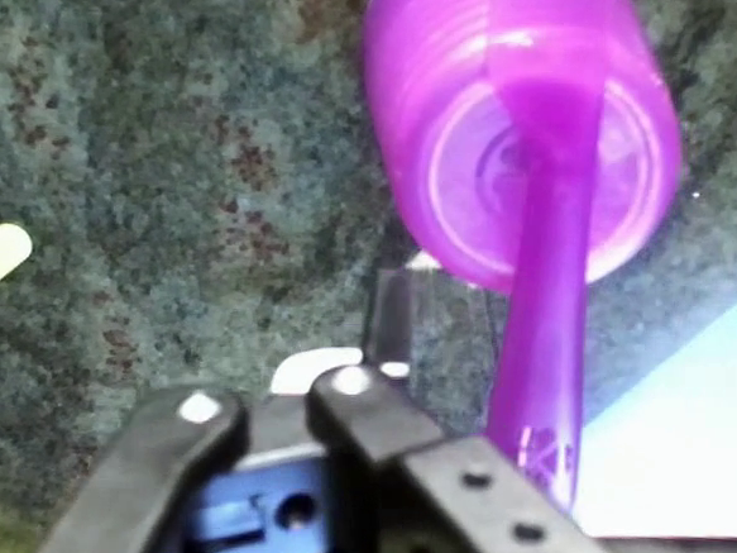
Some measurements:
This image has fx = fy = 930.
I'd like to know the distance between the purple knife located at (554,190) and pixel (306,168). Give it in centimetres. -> approximately 11.6 cm
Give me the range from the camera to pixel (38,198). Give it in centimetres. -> approximately 27.6 cm
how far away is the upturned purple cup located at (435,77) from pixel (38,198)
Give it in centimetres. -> approximately 15.1 cm
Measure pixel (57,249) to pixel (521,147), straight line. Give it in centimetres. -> approximately 16.7 cm
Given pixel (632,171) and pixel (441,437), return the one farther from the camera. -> pixel (632,171)
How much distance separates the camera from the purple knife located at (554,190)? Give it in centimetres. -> approximately 16.6 cm
